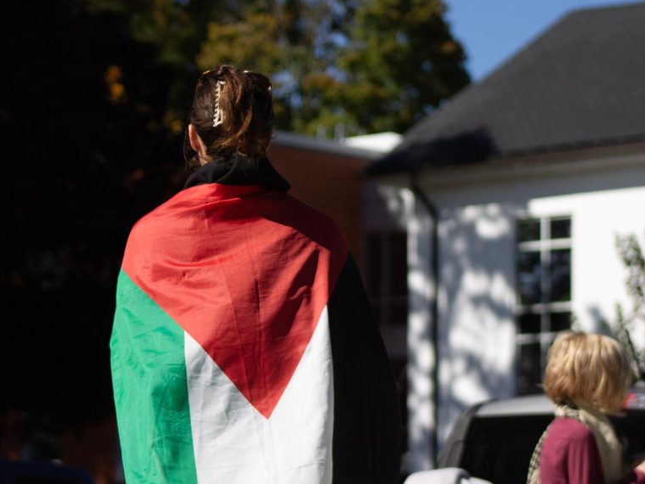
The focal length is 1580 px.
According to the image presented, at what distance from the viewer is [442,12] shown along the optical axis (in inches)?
1766

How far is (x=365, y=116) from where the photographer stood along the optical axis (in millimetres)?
44428

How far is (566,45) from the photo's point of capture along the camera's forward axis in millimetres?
25850

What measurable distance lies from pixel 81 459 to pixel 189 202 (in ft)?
89.3

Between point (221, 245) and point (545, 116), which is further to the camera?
point (545, 116)

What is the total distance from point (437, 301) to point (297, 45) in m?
28.3

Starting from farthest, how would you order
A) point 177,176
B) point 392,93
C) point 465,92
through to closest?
point 392,93 → point 465,92 → point 177,176

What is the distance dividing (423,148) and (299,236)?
20.6 m

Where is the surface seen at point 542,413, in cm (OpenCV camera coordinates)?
(99, 77, 716)

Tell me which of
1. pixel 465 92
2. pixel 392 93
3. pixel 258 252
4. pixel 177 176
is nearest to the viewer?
pixel 258 252

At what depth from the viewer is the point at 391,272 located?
96.0 feet

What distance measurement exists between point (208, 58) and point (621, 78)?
23434mm

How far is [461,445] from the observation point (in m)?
7.35

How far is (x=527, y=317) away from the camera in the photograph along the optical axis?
73.7ft

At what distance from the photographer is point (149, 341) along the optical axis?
3331 mm

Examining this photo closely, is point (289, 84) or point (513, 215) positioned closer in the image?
point (513, 215)

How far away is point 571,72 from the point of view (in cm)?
2450

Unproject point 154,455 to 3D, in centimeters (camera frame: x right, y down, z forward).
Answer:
(-34, 44, 325)

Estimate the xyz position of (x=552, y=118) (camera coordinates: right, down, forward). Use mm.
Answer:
(3320, -1779, 22852)

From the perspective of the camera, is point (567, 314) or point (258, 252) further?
point (567, 314)

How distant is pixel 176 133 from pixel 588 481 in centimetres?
1682

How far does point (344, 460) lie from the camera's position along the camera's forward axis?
3228 millimetres

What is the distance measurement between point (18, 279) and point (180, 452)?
1630 centimetres
